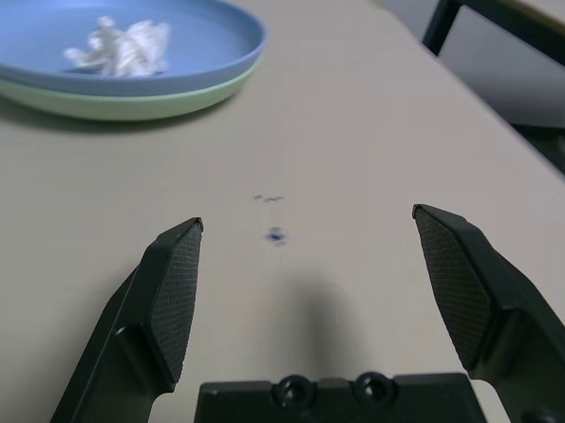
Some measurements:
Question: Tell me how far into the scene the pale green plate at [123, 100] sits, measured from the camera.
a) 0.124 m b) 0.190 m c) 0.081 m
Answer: b

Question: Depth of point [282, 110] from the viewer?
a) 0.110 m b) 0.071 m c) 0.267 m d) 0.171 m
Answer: c

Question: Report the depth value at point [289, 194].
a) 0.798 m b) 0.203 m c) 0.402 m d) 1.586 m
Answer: b

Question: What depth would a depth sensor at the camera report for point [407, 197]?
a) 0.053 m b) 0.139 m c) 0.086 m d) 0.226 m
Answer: d

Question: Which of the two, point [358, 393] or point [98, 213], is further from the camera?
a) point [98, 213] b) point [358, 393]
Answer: a

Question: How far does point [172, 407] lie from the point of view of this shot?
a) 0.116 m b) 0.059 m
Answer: a

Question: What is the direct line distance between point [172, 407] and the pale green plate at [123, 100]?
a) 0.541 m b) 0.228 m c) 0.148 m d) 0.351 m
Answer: c

